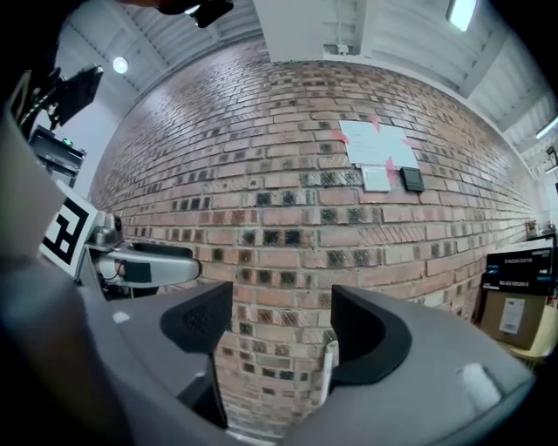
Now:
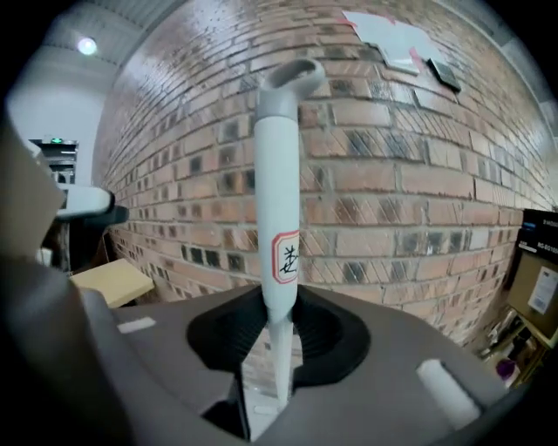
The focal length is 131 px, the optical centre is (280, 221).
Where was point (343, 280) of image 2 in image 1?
[323, 341]
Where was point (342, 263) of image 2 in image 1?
[322, 331]
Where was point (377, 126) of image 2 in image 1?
[348, 246]
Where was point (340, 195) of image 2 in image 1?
[321, 291]
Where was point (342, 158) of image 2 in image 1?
[323, 269]
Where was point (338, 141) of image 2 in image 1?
[322, 259]
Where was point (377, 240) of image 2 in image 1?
hidden
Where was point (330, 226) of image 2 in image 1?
[314, 309]
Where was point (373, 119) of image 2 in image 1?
[347, 240]
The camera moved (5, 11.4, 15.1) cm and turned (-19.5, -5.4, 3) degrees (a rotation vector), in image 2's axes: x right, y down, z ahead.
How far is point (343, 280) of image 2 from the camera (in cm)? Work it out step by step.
In image 1: (323, 341)
Lens distortion: too large to triangulate
Depth: about 23.6 cm
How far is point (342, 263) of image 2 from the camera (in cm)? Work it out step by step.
In image 1: (322, 331)
Lens distortion: too large to triangulate
Depth: about 23.3 cm
